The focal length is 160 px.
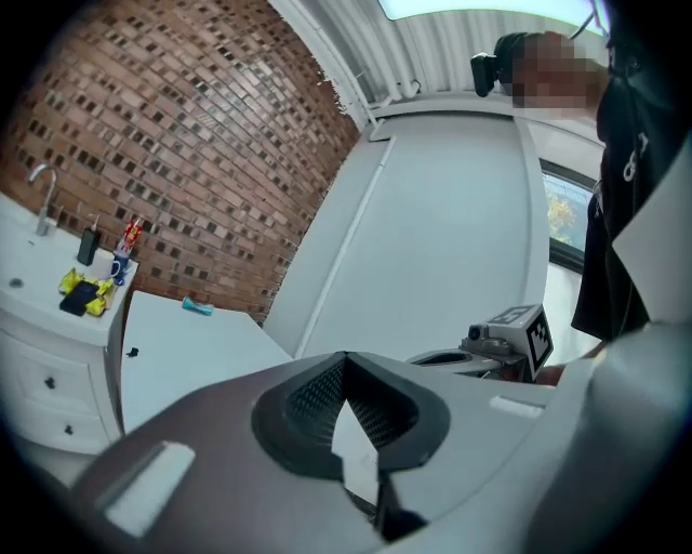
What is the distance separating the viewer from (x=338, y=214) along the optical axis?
108.0 cm

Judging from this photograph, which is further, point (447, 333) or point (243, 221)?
point (243, 221)

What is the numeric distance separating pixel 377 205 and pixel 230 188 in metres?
0.834

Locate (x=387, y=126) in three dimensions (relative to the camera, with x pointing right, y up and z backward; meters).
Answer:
(0.387, 1.390, -1.183)

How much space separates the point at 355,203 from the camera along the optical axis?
3.418 feet

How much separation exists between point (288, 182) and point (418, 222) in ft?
2.718

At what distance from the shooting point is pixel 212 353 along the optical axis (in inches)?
16.31

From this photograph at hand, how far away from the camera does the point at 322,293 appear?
91.2 cm

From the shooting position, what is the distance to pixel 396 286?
0.757 metres

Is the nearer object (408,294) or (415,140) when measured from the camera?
(408,294)

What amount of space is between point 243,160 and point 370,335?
111.0 cm

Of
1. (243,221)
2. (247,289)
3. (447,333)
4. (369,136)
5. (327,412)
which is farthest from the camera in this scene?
(369,136)

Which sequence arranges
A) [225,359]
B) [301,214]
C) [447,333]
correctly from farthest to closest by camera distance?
[301,214], [447,333], [225,359]

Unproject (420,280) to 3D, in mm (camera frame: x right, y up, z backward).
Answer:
(340, -27, -712)

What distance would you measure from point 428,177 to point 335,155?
76.1 centimetres

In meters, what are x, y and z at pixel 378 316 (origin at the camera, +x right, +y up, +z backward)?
(0.156, -0.198, -0.753)

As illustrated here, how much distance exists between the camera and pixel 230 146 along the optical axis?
591mm

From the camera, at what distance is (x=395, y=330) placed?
0.699 meters

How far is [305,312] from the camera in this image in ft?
3.164

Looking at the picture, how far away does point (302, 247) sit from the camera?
1151 millimetres

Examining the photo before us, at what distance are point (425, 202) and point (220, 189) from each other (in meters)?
1.081

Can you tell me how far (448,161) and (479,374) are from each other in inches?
46.58
